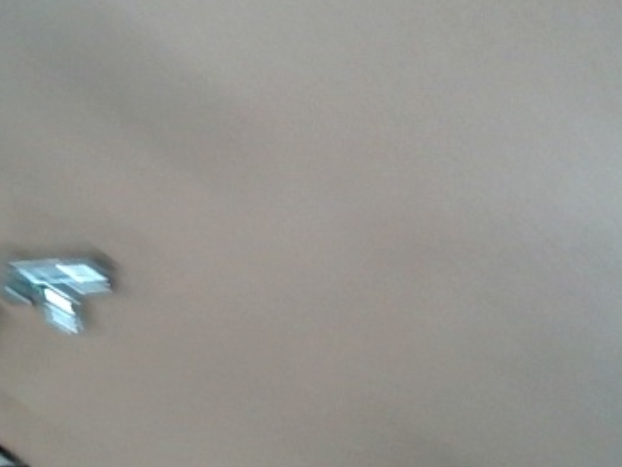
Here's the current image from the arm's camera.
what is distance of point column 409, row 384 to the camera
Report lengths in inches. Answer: 14.7 in or so.
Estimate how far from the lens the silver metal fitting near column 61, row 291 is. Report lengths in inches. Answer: It's about 14.2 in away.
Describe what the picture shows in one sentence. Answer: A small, shiny, silvery T-shaped object sits near the left edge of a plain greyish-brown surface, with a bit of something dark in the bottom-left corner.
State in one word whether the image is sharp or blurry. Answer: Blurry
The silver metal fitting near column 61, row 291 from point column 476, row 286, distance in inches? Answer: Roughly 8.6 in.
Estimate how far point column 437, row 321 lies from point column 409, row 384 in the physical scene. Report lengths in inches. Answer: The distance is about 1.5 in.
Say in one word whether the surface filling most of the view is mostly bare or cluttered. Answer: Bare
